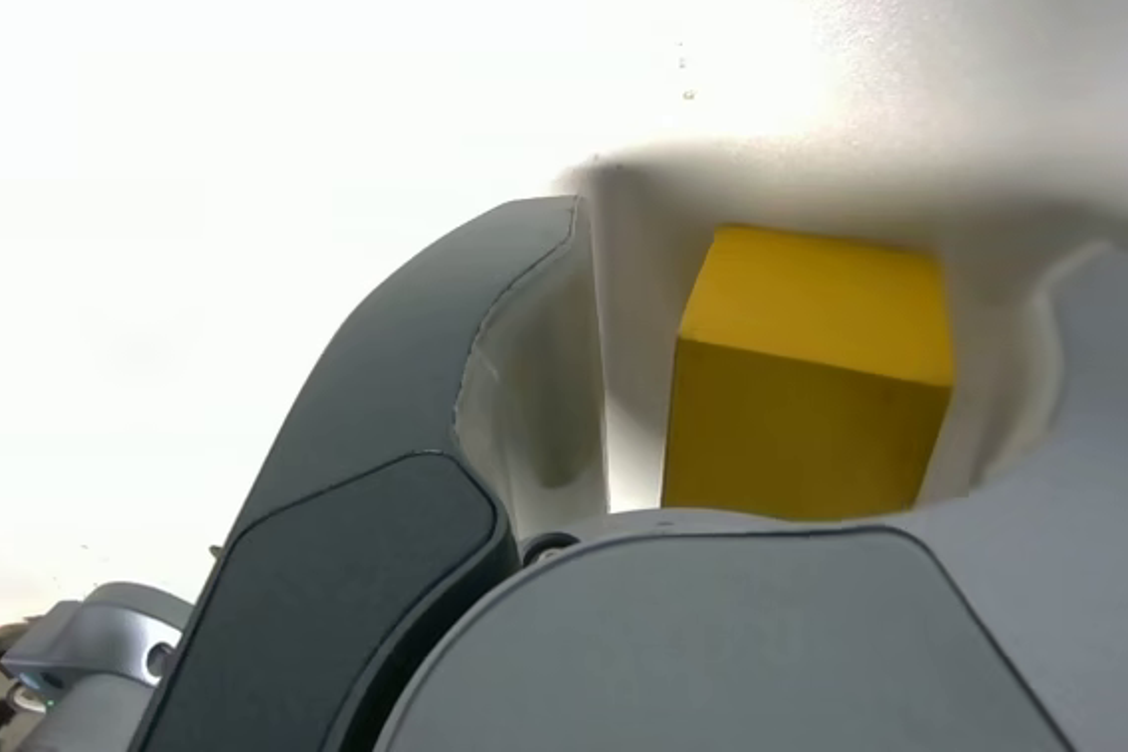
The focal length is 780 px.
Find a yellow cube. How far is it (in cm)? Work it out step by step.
Position in the image: (814, 359)
Endpoints: (675, 362), (947, 393)
Span in pixels = sqrt((947 - 675)^2 + (393 - 362)^2) = 274 px
Physical span ≈ 3.8 cm
Depth = focal length * physical span / span in pixels = 780 * 3.8 / 274 = 10.8 cm
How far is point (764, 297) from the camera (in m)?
0.125
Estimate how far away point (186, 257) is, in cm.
20.3
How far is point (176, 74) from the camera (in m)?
0.173
